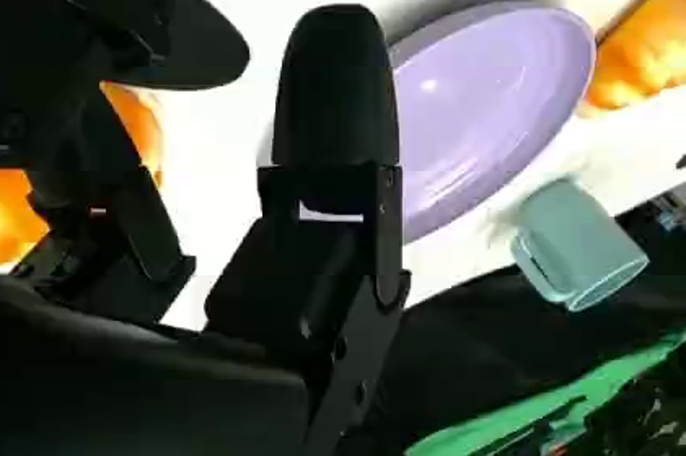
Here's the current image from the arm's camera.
> Plotting raw top-origin pixel (x, y) centers on a standard y-up chart, which point sits nearer the chart's top, the orange glimpse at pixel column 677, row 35 or the mug?
The mug
> Should the camera pan right to bring the orange glimpse to the centre of the shot?
Yes
> The mug sits toward which compass direction, west or east, if this photo was taken with the camera level and looking south?
West
> Turning the image 90 degrees counterclockwise, in which half would the mug land, top or bottom?
Top
> Suppose a robot must pull the orange glimpse, not push it, so it lines up with the image centre. Which side of the orange glimpse should the gripper hold, left or right?
Left
